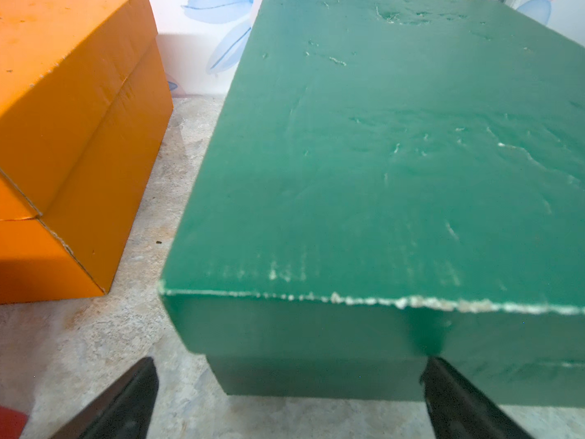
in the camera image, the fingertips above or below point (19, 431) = above
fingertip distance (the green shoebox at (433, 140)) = 0.10 m
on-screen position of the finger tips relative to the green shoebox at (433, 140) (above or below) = below
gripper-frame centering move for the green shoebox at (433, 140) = 0.06 m to the right, then 0.06 m up
